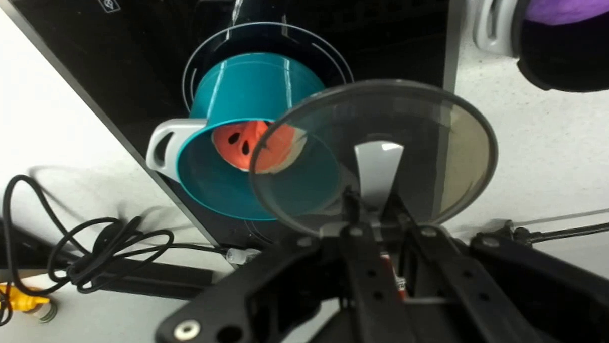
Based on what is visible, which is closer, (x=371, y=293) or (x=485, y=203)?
(x=371, y=293)

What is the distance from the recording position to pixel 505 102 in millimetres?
326

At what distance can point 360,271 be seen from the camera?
97 millimetres

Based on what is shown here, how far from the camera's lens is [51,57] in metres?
0.282

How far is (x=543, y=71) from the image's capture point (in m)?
0.203

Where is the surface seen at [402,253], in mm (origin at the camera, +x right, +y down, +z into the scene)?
(36, 31, 137)

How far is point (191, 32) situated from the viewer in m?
0.264

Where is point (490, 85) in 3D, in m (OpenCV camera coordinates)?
(0.156, -0.072, 0.311)

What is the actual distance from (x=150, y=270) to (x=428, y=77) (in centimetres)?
48.4

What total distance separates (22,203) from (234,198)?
303mm

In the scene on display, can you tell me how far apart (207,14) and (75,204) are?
319mm

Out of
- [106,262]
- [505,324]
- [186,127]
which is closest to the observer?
[505,324]

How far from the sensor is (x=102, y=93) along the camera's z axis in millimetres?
310

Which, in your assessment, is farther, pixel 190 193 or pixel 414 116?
pixel 190 193

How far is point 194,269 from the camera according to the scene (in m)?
0.589

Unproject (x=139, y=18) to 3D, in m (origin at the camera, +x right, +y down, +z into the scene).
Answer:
(-0.116, -0.107, 0.256)

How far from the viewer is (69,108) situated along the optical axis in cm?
32.5

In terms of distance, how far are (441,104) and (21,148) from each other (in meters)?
0.403

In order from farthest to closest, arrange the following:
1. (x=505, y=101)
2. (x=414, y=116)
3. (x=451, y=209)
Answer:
(x=505, y=101) → (x=451, y=209) → (x=414, y=116)

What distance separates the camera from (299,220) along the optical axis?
0.618ft

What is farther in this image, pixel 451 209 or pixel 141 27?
pixel 141 27

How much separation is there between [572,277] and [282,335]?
0.083m

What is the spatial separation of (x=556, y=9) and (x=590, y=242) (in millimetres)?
450
